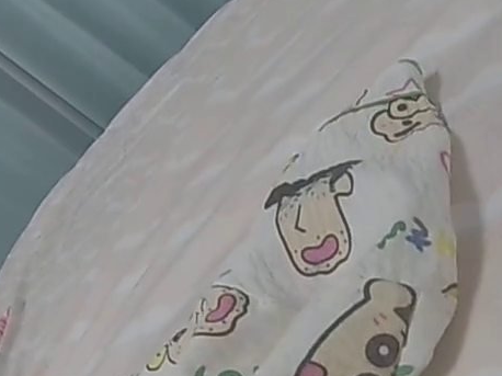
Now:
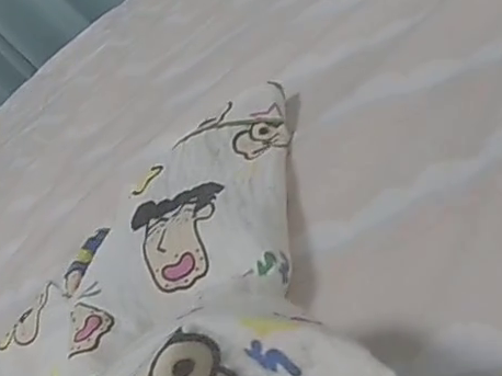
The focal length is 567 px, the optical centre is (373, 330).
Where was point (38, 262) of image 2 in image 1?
[166, 288]
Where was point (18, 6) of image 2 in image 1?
[75, 69]
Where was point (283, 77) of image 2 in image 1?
[414, 55]
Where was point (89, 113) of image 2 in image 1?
[183, 145]
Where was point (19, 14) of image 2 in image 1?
[78, 77]
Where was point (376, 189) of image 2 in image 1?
out of view
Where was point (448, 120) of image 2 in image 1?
out of view
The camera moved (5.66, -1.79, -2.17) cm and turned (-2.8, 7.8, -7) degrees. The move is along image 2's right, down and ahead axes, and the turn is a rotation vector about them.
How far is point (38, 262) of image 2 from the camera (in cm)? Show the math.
Match in image 1: (166, 288)
Lens distortion: too large to triangulate
Depth by eye ~ 36.5 cm
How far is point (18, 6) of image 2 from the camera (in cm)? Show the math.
Match in image 1: (75, 69)
Lens distortion: too large to triangulate
Depth by eye ~ 120.9 cm
